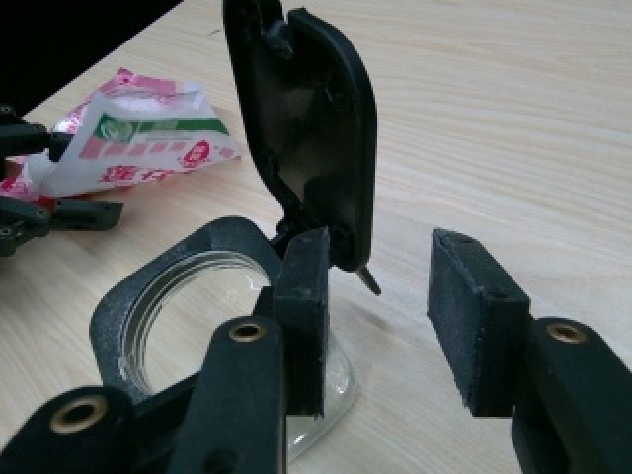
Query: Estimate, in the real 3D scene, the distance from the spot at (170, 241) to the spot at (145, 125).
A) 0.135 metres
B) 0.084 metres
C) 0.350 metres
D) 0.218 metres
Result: B
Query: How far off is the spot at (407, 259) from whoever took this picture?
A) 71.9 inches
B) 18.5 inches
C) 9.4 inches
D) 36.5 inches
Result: C
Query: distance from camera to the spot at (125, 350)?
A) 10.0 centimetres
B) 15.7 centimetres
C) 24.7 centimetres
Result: B
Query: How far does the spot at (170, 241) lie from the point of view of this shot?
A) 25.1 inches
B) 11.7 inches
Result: B
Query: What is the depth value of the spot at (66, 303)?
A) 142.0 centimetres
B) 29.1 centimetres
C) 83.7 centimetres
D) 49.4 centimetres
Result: B
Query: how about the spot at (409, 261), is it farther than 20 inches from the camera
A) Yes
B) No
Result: B
